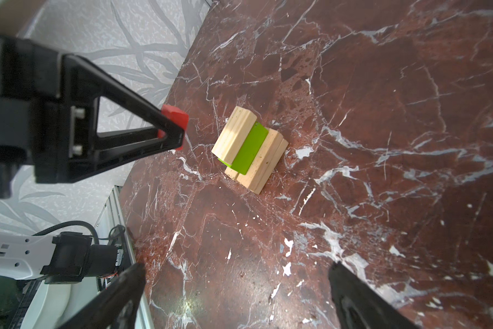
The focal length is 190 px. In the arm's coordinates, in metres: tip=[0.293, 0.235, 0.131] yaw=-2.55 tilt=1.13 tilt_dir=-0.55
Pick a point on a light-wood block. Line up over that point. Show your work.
Light-wood block: pixel (250, 179)
Where the gripper would land: (317, 271)
Gap right in the picture ≈ -0.050 m
Gap up in the picture ≈ 0.094 m
Picture right, in the arm's axes = (cos(yaw), sin(yaw)) = (cos(-2.55), sin(-2.55)) = (-0.830, -0.558)
Picture up, in the arm's axes = (-sin(yaw), cos(yaw)) = (0.558, -0.830)
Move = gap right × picture right + gap up × picture up = -0.050 × (-0.830, -0.558) + 0.094 × (0.558, -0.830) = (0.094, -0.050) m
New position = tip + move = (0.293, 0.235) + (0.094, -0.050) = (0.387, 0.185) m
Distance to move = √(0.094² + (-0.050)²) = 0.106 m
Already lined up (within 0.02 m)? 0.106 ≥ 0.02, so no
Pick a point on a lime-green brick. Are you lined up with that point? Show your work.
Lime-green brick: pixel (244, 158)
Where the gripper would land: (317, 271)
Gap right in the picture ≈ -0.046 m
Gap up in the picture ≈ 0.115 m
Picture right, in the arm's axes = (cos(yaw), sin(yaw)) = (cos(-2.55), sin(-2.55)) = (-0.830, -0.558)
Picture up, in the arm's axes = (-sin(yaw), cos(yaw)) = (0.558, -0.830)
Move = gap right × picture right + gap up × picture up = -0.046 × (-0.830, -0.558) + 0.115 × (0.558, -0.830) = (0.102, -0.070) m
New position = tip + move = (0.293, 0.235) + (0.102, -0.070) = (0.395, 0.165) m
Distance to move = √(0.102² + (-0.070)²) = 0.124 m
Lined up (within 0.02 m)? 0.124 ≥ 0.02, so no
